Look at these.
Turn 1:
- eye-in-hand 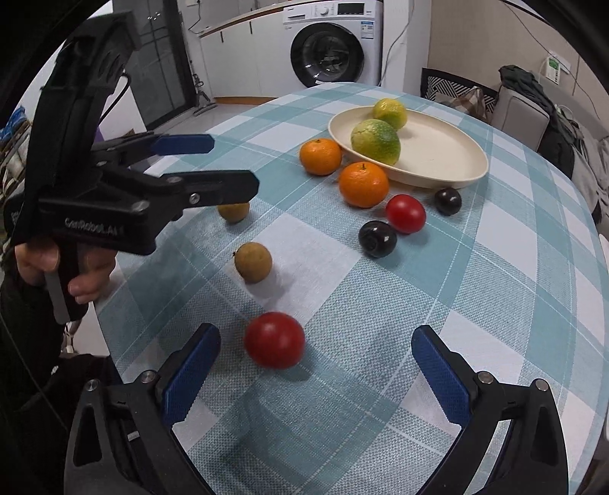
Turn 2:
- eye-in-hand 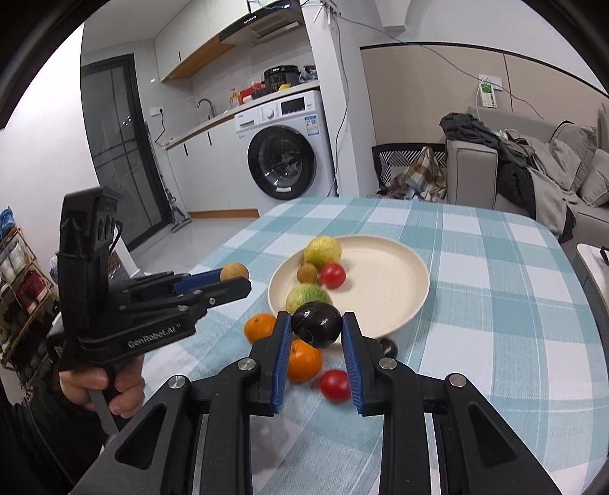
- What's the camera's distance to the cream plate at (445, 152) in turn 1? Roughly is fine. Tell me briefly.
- Around 0.24 m.
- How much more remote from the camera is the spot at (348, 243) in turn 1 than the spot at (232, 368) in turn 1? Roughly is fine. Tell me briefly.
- by 0.05 m
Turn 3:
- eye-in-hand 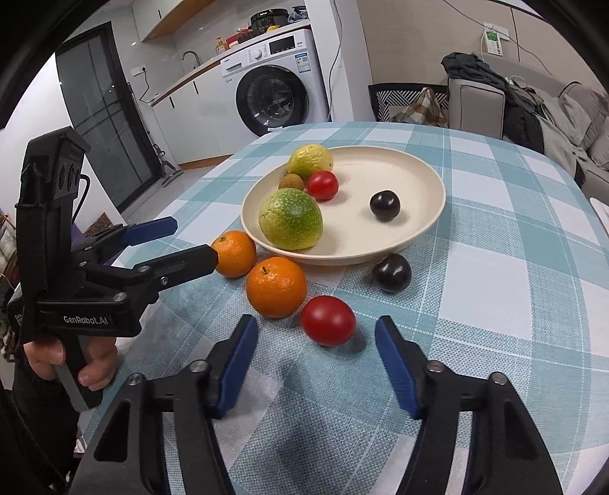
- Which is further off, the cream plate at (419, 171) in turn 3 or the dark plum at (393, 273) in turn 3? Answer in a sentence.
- The cream plate is the more distant one.
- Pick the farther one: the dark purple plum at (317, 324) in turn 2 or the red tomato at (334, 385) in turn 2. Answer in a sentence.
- The red tomato is more distant.
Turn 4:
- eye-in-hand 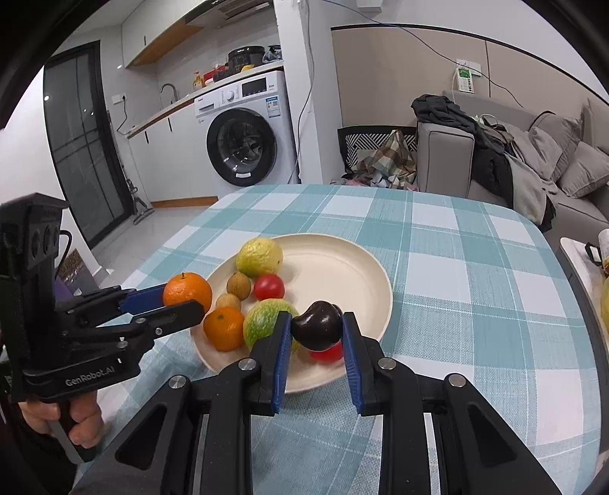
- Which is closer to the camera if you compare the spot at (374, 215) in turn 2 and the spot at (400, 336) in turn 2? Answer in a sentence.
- The spot at (400, 336) in turn 2 is nearer.
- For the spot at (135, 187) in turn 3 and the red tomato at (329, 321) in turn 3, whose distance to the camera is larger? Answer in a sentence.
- The spot at (135, 187) in turn 3 is the more distant one.
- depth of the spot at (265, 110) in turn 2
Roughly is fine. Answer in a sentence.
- Its depth is about 1.13 m.
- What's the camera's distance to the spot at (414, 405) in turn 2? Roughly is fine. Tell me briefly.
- 0.06 m.
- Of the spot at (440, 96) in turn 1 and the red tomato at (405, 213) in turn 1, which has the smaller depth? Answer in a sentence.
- The red tomato at (405, 213) in turn 1 is in front.
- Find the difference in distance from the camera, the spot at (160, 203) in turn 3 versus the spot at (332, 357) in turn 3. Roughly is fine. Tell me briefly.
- Looks like 1.51 m.
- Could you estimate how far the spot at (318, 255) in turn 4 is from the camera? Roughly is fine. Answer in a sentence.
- I'd estimate 0.28 m.
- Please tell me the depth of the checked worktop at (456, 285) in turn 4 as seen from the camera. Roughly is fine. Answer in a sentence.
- That's 0.23 m.
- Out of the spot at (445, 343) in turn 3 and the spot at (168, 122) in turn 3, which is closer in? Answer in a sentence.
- It looks like the spot at (445, 343) in turn 3 is nearer.
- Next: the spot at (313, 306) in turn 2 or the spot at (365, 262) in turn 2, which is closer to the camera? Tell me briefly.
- Looks like the spot at (313, 306) in turn 2.
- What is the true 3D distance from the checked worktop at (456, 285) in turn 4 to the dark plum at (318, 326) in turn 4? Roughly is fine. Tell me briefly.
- Just about 0.19 m.
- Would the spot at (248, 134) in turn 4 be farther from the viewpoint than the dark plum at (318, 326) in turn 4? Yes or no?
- yes
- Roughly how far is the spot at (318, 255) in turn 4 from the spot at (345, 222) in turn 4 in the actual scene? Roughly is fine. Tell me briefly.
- Roughly 0.10 m.
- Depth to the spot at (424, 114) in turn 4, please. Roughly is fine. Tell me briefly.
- Maybe 0.76 m.
